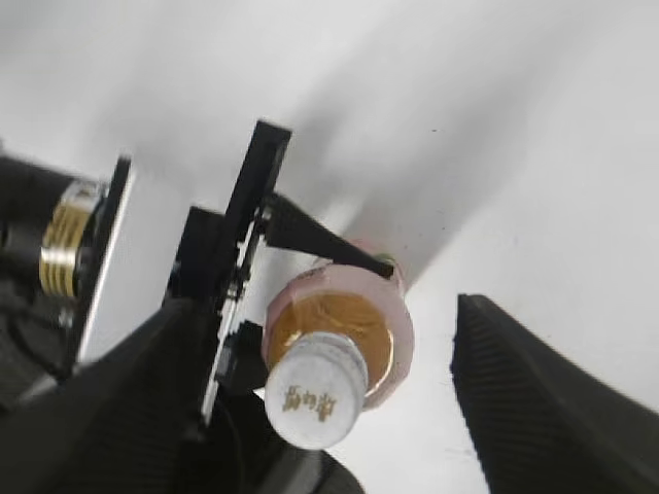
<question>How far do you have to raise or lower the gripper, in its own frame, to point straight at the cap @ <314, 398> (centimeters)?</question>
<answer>For the arm to point straight at the cap @ <314, 398>, its up/down shift in the gripper's own frame is 3.5 centimeters down.</answer>
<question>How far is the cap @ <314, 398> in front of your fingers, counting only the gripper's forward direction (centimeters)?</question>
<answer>Still 1.6 centimeters.</answer>
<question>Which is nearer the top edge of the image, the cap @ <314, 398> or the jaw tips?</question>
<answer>The jaw tips are closer to the top edge than the cap @ <314, 398>.</answer>
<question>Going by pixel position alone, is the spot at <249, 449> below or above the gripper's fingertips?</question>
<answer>In the frame, the spot at <249, 449> is below the gripper's fingertips.</answer>
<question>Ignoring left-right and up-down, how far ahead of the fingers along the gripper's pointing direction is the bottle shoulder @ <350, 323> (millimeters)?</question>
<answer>57 millimeters from the fingertips.</answer>
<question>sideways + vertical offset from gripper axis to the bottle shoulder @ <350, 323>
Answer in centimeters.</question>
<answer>Shift 1.0 centimeters to the right and 3.7 centimeters down.</answer>
